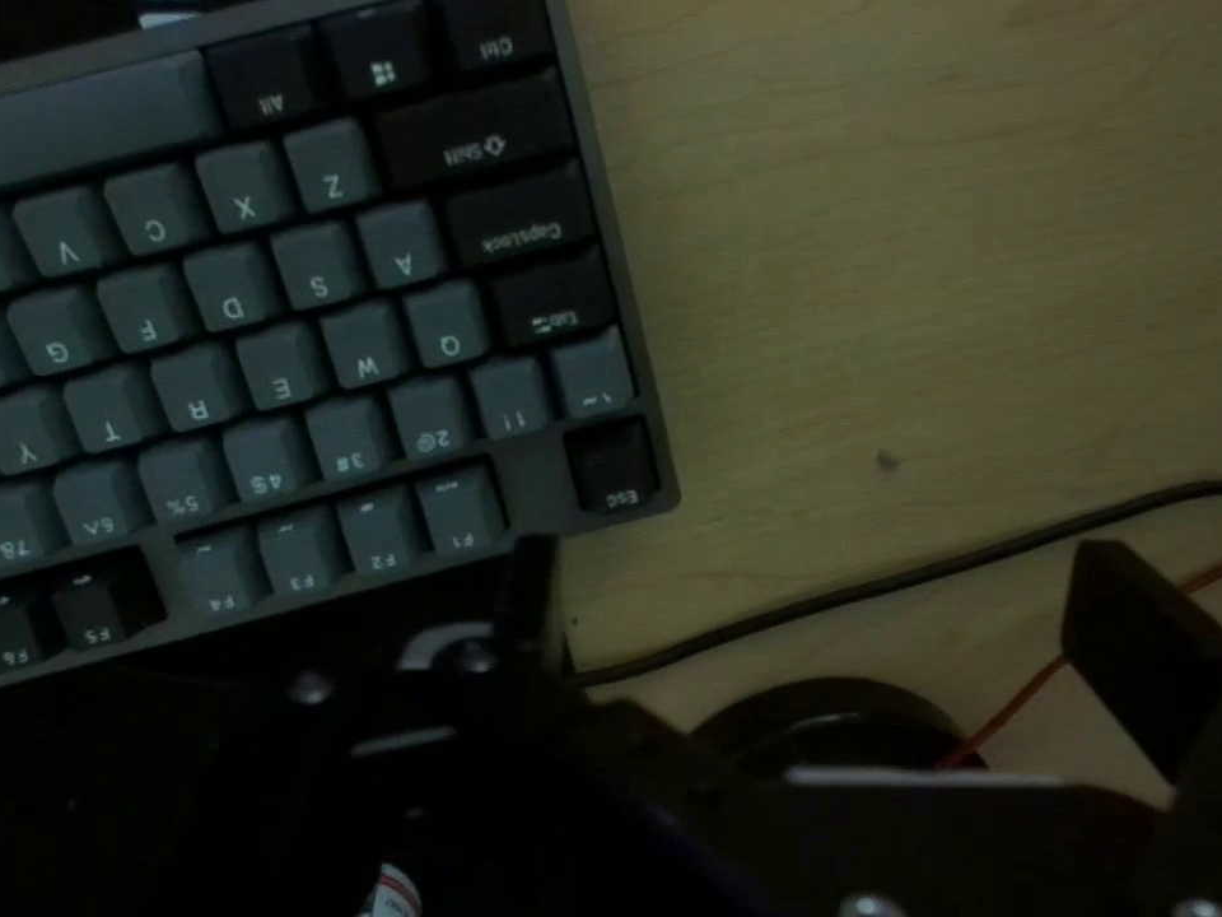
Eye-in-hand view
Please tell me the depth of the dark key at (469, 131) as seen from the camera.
About 20.1 cm.
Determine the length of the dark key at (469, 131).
About 4.0 cm.
